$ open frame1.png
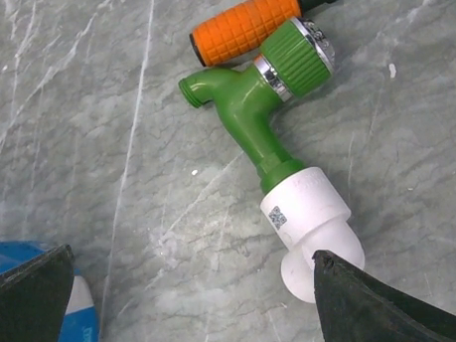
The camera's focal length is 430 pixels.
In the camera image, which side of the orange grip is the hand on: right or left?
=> Left.
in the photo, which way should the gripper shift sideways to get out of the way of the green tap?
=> Left.
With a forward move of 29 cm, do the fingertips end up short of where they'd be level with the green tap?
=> No.
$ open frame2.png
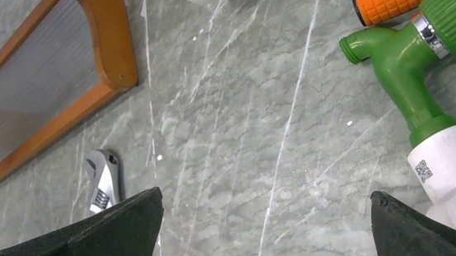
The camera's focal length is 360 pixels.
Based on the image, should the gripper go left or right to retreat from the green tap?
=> Left.
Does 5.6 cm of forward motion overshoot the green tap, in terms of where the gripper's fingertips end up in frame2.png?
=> No.
